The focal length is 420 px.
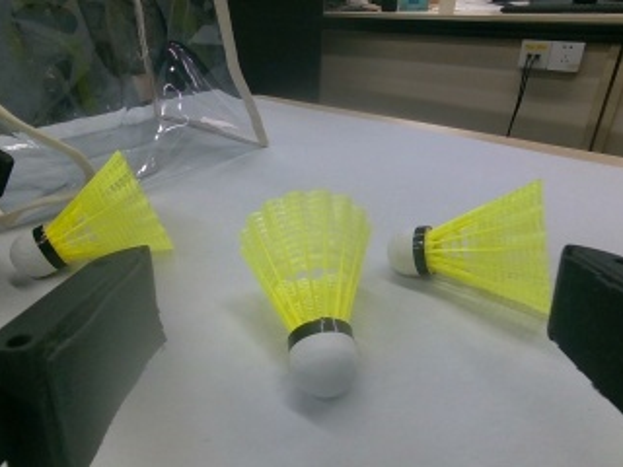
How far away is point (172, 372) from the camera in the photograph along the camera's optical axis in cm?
17.8

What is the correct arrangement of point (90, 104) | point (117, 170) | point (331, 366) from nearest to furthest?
point (331, 366) → point (117, 170) → point (90, 104)

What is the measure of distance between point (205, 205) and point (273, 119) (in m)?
0.247

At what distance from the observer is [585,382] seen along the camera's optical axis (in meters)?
0.168

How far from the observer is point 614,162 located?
0.428m

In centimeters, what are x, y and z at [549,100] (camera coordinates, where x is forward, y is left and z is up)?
(125.5, -71.5, 40.0)

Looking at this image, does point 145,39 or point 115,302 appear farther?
point 145,39

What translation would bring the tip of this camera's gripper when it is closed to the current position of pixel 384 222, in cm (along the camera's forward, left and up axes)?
(17.8, -4.0, 1.4)

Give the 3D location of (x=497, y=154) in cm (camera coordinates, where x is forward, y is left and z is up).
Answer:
(40.0, -17.7, 7.5)

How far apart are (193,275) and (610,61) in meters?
1.336

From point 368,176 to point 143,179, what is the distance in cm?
19.5

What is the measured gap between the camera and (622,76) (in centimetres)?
112.7

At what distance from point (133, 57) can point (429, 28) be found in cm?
128.2

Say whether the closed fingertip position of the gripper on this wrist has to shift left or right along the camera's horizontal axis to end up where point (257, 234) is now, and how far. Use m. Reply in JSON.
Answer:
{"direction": "left", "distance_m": 0.034}

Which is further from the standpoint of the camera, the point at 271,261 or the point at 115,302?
the point at 271,261

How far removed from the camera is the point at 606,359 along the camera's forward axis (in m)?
0.081

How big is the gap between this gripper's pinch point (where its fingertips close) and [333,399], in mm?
78

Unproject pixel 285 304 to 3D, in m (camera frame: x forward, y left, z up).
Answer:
(0.180, 0.011, -0.030)

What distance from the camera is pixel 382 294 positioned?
22.1cm

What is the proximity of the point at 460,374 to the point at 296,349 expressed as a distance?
70 mm

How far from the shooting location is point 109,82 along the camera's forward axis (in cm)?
33.1

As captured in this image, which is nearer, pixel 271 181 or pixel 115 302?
pixel 115 302

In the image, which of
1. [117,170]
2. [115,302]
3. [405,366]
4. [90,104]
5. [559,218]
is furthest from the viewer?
[90,104]

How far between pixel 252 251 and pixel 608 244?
0.724 ft

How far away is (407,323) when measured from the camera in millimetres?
201

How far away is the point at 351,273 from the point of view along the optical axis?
0.603ft

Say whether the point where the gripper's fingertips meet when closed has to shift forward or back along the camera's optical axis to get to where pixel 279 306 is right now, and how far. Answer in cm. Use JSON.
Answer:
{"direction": "forward", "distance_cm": 7.0}
